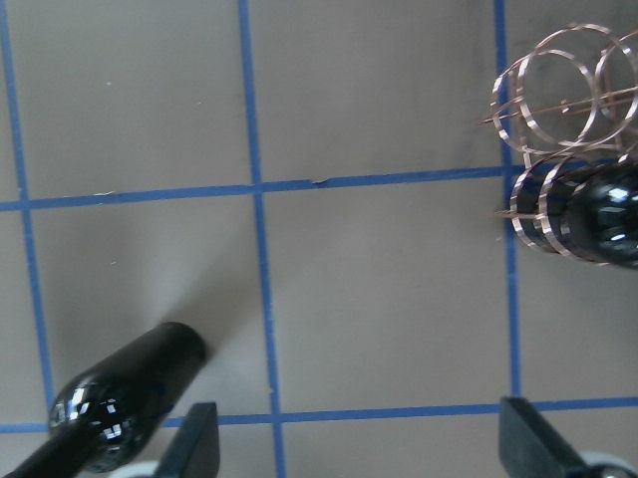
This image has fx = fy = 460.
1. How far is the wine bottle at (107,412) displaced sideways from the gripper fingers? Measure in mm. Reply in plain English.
Best guess: 151 mm to the left.
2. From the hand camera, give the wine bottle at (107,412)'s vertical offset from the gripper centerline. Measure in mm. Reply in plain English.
Moving 66 mm down aligns it.
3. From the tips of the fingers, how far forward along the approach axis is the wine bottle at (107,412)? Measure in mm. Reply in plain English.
132 mm in the pointing direction.
